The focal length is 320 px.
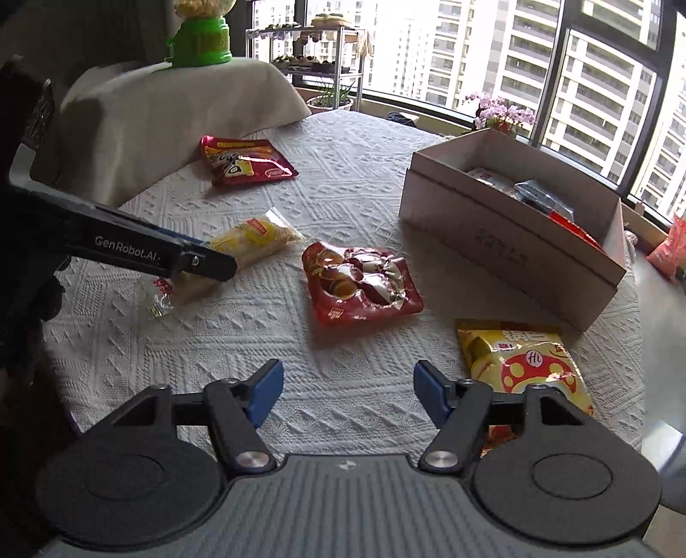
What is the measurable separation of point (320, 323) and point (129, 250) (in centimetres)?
11.8

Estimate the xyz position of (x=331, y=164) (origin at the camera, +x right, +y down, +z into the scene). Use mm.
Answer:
(-20, -151, 360)

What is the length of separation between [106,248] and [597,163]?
2284 millimetres

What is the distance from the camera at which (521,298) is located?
0.743 ft

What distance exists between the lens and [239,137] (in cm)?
38.2

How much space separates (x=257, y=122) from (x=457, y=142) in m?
0.268

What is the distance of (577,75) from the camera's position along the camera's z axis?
1.189 meters

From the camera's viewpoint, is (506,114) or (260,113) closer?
(260,113)

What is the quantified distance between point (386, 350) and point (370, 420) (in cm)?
4.6

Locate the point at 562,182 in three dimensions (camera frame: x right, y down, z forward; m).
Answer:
(0.257, -0.129, 0.305)

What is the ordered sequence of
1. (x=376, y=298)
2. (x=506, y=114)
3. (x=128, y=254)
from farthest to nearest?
(x=506, y=114) → (x=376, y=298) → (x=128, y=254)

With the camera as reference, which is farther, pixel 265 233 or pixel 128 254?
pixel 265 233

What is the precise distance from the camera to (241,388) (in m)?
0.089

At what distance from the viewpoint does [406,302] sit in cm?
20.1

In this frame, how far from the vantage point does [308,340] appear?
0.619ft

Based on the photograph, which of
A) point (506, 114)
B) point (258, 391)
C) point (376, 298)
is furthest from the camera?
point (506, 114)

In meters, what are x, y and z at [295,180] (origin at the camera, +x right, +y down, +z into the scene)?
(-0.056, -0.117, 0.325)

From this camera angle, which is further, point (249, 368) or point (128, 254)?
point (249, 368)

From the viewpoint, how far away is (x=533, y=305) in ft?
0.726

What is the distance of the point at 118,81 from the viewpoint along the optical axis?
0.829ft

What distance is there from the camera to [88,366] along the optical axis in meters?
0.154

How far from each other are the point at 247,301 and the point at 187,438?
3.94 inches

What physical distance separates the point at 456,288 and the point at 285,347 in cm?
13.1
